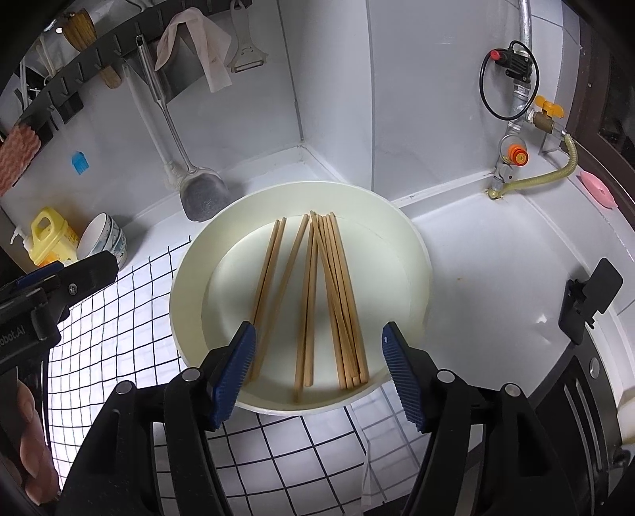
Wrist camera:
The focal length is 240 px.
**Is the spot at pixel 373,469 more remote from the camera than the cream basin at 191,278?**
no

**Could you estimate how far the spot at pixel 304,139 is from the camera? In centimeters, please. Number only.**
48

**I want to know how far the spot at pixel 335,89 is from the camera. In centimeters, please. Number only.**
26

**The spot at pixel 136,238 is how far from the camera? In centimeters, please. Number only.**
45

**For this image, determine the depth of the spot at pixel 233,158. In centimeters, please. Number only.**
45

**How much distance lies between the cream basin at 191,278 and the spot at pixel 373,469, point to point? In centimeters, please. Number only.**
31

